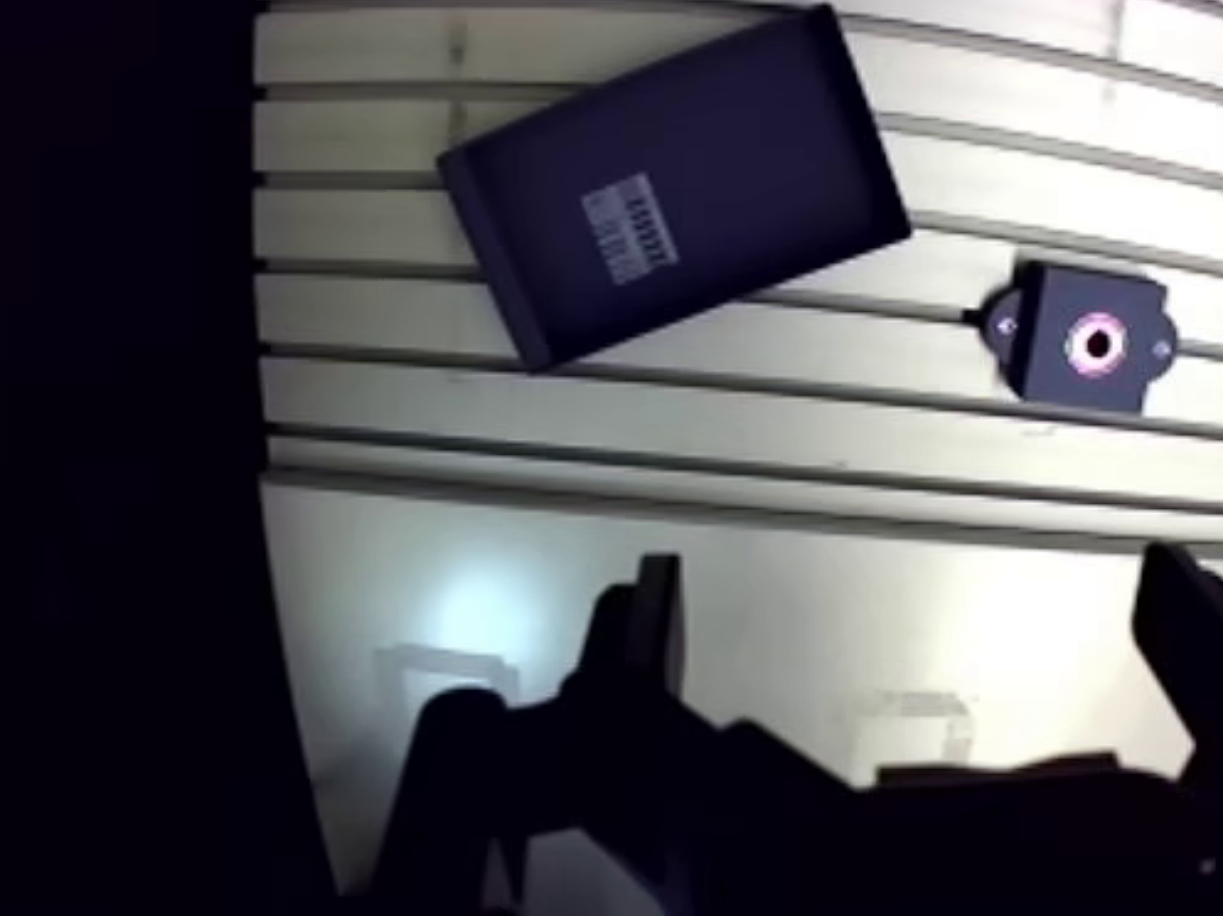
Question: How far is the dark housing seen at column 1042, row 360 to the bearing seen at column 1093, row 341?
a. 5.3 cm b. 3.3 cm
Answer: b

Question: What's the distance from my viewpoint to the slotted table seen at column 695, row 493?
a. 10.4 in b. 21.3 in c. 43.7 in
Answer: b

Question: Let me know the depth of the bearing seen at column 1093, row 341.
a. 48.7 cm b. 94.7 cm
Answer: a

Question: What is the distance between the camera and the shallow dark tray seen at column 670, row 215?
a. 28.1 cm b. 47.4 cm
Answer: b

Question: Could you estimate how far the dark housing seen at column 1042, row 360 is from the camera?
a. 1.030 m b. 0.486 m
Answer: b

